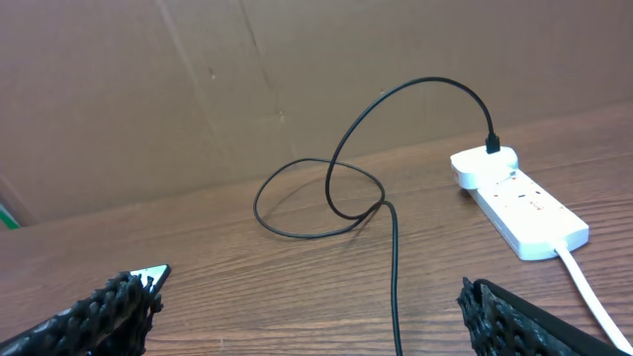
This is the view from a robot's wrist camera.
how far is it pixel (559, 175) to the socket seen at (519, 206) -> ~11.7 cm
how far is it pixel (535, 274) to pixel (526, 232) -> ~3.8 cm
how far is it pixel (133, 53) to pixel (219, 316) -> ~51.2 cm
